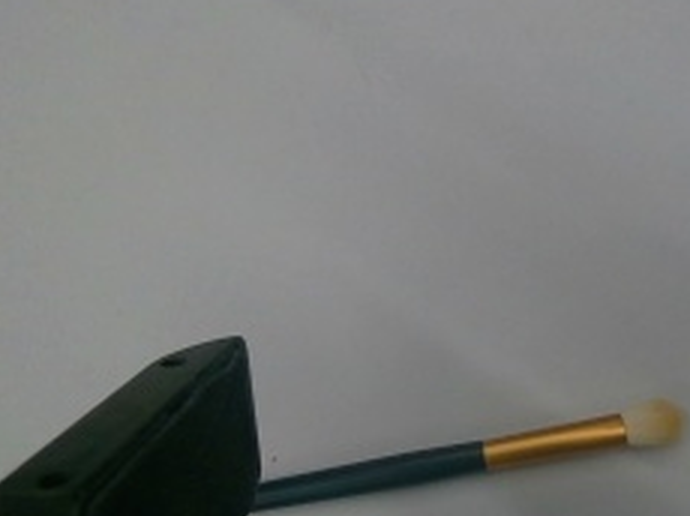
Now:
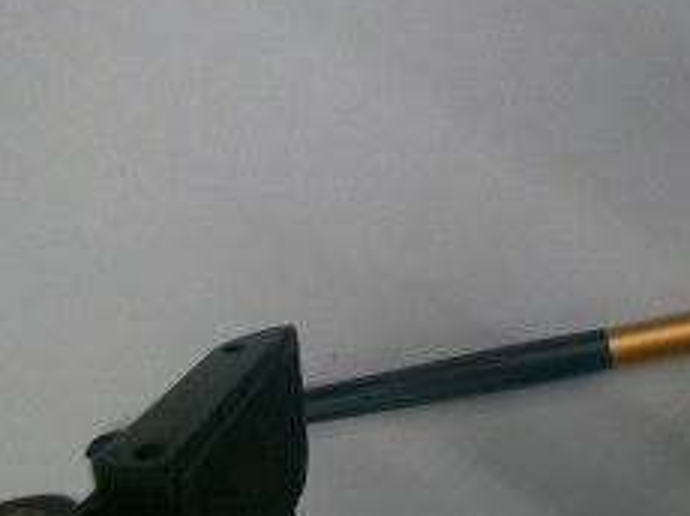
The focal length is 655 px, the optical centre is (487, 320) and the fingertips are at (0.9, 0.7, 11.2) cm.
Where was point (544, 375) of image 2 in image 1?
[433, 475]
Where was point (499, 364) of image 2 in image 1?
[398, 466]
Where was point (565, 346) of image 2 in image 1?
[450, 452]
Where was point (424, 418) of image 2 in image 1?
[338, 510]
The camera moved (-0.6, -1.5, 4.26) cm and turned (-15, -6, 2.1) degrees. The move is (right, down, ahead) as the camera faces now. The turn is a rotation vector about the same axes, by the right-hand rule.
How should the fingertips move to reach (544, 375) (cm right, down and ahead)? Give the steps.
Match in image 1: (433, 475)
Lens distortion: small
Without the rotation = (433, 475) rotated by (15, 6, -2.1) degrees = (505, 301)
Parallax in y = 301 − 375 = -74 px
Pixels from centre = 301 − 320 = -19 px
Depth = (focal length × move down − pixels from centre × move ahead) ÷ parallax = (655 × (-1.5) − (-19) × 4.26) ÷ (-74) = (-982.5 − (-80.94)) ÷ (-74) = -901.56 ÷ (-74) = 12.2 cm
Right of the camera = (x − centre x) × depth ÷ focal length = (544 − 487) × 12.2 ÷ 655 = 1.1 cm
Down from the camera = (y − centre y) × depth ÷ focal length = (375 − 320) × 12.2 ÷ 655 = 1.0 cm
From the fingertips = (right, down, depth) − fingertips = (1.1, 1.0, 12.2) − (0.9, 0.7, 11.2) = (0.2, 0.3, 1.0) cm
Between the fingers? maybe
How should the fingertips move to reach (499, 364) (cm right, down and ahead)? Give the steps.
Match in image 1: (398, 466)
Lens distortion: small
Without the rotation = (398, 466) rotated by (15, 6, -2.1) degrees = (471, 293)
Parallax in y = 293 − 364 = -71 px
Pixels from centre = 293 − 320 = -27 px
Depth = (focal length × move down − pixels from centre × move ahead) ÷ parallax = (655 × (-1.5) − (-27) × 4.26) ÷ (-71) = (-982.5 − (-115.02)) ÷ (-71) = -867.48 ÷ (-71) = 12.2 cm
Right of the camera = (x − centre x) × depth ÷ focal length = (499 − 487) × 12.2 ÷ 655 = 0.2 cm
Down from the camera = (y − centre y) × depth ÷ focal length = (364 − 320) × 12.2 ÷ 655 = 0.8 cm
From the fingertips = (right, down, depth) − fingertips = (0.2, 0.8, 12.2) − (0.9, 0.7, 11.2) = (-0.7, 0.1, 1.0) cm
Between the fingers? maybe
